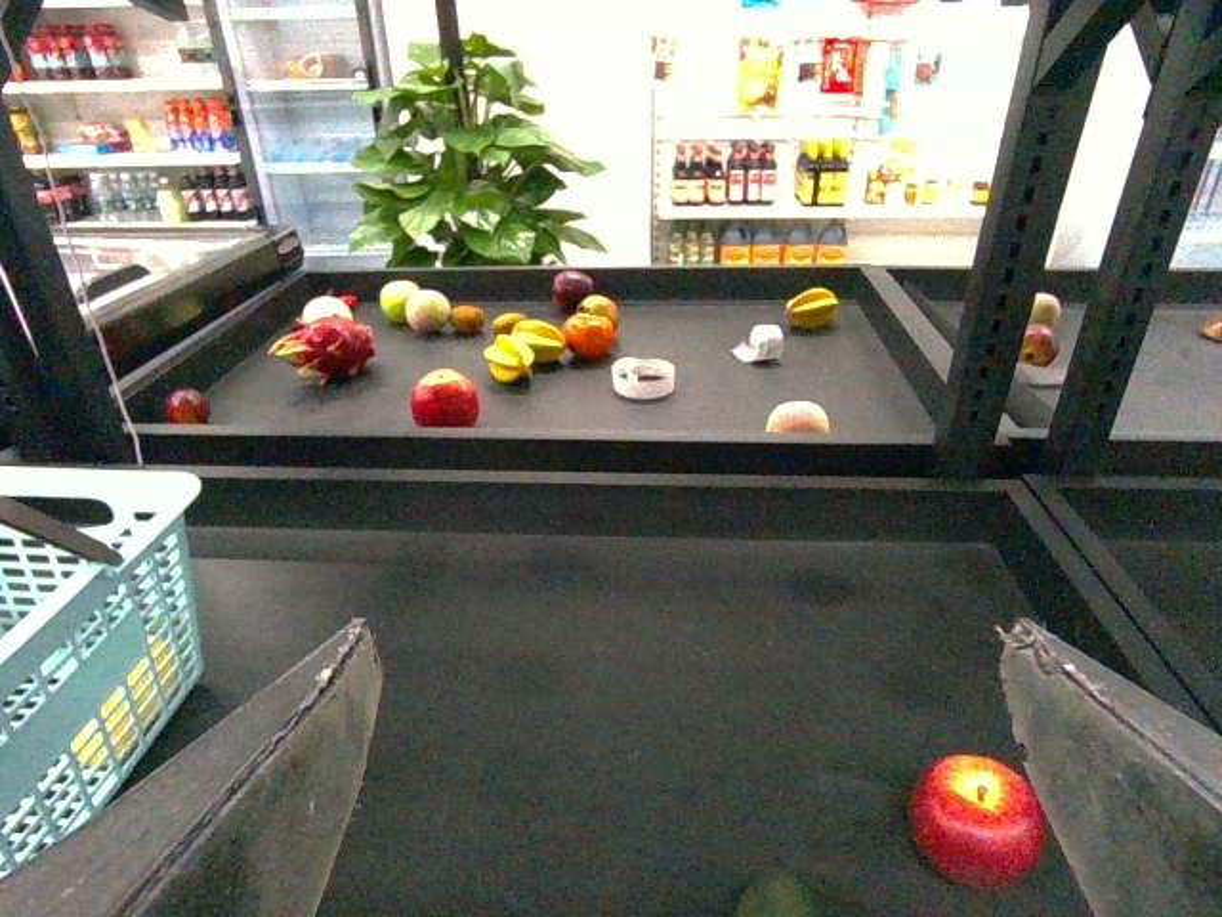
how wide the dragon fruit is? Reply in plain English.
95 mm wide.
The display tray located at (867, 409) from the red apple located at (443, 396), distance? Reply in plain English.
The distance is about 593 mm.
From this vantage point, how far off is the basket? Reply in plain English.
508 mm.
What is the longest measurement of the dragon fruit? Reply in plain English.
I'd guess 138 mm.
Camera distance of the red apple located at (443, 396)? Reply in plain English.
I'd estimate 1009 mm.
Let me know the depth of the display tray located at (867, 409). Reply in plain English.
Roughly 1085 mm from the viewpoint.
